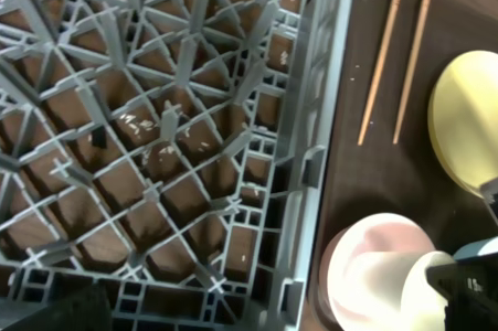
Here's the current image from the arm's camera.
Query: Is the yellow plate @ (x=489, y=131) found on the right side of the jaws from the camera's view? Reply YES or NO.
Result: YES
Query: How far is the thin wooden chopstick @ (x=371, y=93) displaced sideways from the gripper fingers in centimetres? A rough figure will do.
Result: right by 10
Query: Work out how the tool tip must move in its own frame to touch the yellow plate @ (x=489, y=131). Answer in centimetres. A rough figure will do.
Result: right by 26 / down by 7 / forward by 35
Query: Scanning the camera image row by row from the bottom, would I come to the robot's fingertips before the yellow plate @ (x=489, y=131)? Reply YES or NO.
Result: YES
